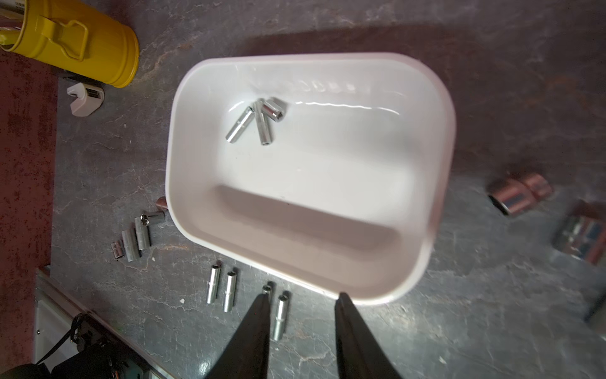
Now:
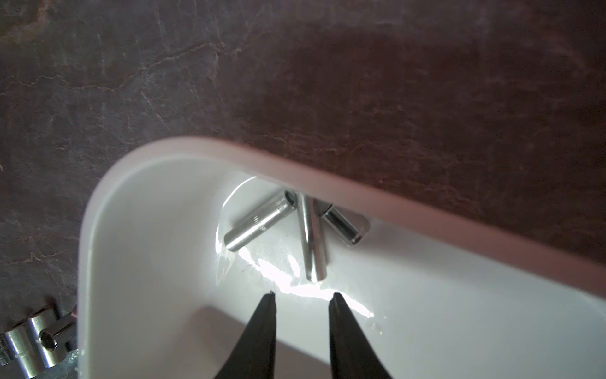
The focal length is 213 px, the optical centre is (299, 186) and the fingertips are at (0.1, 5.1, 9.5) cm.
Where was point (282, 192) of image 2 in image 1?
[248, 107]
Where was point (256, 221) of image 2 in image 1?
[239, 123]
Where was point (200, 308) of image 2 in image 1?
[217, 185]
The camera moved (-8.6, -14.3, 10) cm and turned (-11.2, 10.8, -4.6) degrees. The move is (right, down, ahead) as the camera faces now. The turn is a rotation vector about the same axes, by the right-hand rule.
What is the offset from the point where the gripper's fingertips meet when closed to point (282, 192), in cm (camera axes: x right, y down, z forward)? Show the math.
Match in image 1: (248, 107)
Lens distortion: small, but non-square pixels can throw off triangulation
Estimated depth: about 11.7 cm
Right of the camera = (x - centre x) * depth / focal length = (282 - 299) * 11.7 / 213 = -0.9 cm
Down from the camera = (y - centre y) * depth / focal length = (192 - 186) * 11.7 / 213 = 0.3 cm
Offset = (right, down, depth) - fingertips = (-0.9, 0.3, 11.7) - (0.1, 5.1, 9.5) = (-1.0, -4.8, 2.2) cm
Between the fingers? no
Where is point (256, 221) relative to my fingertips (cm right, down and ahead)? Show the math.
Match in image 1: (239, 123)
Lens distortion: small, but non-square pixels can throw off triangulation
Estimated depth: about 12.3 cm
Right of the camera = (x - centre x) * depth / focal length = (256 - 299) * 12.3 / 213 = -2.5 cm
Down from the camera = (y - centre y) * depth / focal length = (221 - 186) * 12.3 / 213 = 2.0 cm
Offset = (right, down, depth) - fingertips = (-2.5, 2.0, 12.3) - (0.1, 5.1, 9.5) = (-2.6, -3.1, 2.8) cm
Between the fingers? no
